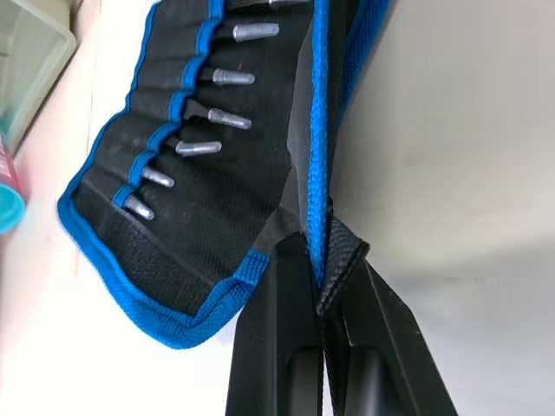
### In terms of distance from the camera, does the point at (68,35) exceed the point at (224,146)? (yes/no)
yes

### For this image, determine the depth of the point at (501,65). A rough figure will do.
around 9 cm

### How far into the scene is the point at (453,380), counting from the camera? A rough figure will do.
around 8 cm

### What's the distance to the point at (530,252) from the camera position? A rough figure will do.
around 8 cm

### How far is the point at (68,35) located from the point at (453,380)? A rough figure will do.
around 42 cm

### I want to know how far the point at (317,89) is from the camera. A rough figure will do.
around 9 cm

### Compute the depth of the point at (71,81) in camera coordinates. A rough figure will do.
around 33 cm

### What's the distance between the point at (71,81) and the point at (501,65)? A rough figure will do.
around 37 cm

